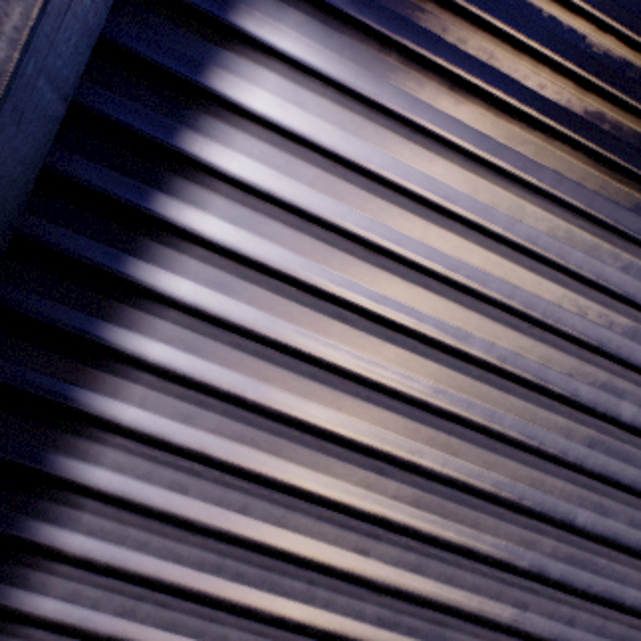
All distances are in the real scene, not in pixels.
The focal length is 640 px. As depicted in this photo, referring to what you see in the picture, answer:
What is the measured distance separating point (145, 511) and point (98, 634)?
263 mm

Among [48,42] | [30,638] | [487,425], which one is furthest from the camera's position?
[487,425]

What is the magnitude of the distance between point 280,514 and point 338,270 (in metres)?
0.53

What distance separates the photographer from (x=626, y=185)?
1.49 meters

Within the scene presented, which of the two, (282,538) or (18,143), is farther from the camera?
(282,538)

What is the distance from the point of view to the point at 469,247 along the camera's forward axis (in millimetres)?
1406

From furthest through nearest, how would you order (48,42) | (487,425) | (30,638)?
(487,425)
(30,638)
(48,42)

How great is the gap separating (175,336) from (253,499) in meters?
0.38

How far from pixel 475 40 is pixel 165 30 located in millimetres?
655

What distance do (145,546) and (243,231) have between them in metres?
0.67

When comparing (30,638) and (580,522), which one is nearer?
(30,638)

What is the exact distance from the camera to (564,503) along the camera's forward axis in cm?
150

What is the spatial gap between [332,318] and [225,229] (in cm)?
29

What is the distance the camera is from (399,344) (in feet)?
4.54

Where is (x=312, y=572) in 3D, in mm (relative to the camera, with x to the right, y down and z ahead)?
(-18, 543, 1368)

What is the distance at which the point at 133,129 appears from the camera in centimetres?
123

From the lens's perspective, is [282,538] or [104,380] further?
[282,538]

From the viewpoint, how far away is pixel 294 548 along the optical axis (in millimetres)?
1356

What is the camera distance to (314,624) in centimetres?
138

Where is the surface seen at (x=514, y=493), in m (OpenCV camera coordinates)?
(0.45, 0.40, 1.47)

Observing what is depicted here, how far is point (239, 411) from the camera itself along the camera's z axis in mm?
1309

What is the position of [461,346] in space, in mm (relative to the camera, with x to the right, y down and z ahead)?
(312, 58, 1416)

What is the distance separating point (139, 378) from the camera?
1258mm
